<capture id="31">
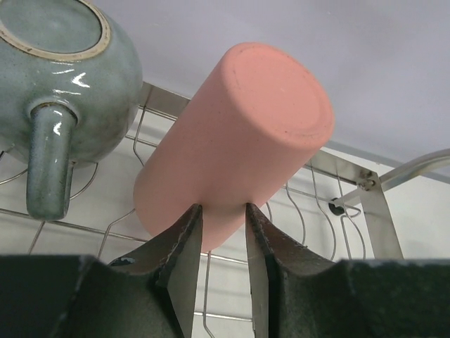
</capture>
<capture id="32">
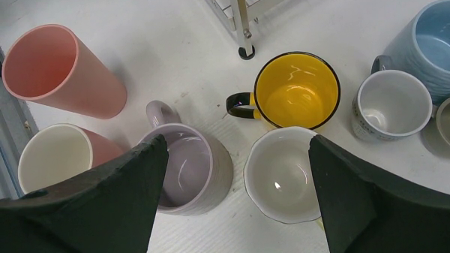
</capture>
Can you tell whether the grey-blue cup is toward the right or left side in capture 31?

Left

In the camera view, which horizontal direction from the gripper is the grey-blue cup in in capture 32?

Right

